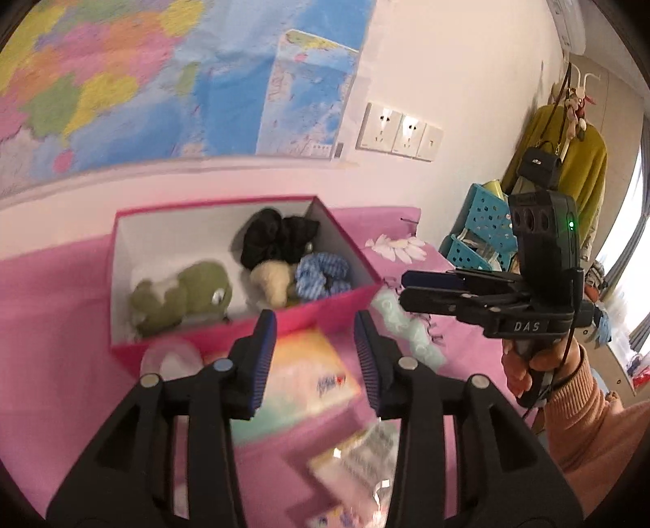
Does pixel (352,203) lie farther from the camera than pixel (239,393)?
A: No B: Yes
-> B
Please determine whether pixel (122,111) is closer to the camera than pixel (234,240).
A: Yes B: No
-> A
Pixel (429,439) or pixel (257,130), farther from camera?
A: pixel (429,439) B: pixel (257,130)
-> B
